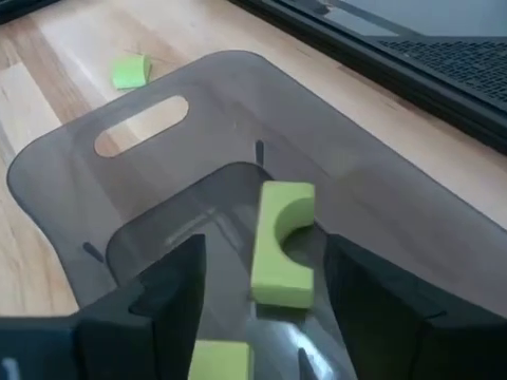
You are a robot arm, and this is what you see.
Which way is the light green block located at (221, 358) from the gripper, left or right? left
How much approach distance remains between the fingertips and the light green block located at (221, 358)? roughly 13 mm
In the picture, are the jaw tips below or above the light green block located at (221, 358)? above
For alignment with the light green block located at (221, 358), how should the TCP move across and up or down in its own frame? left 16 mm and down 60 mm
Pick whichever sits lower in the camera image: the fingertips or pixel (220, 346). pixel (220, 346)
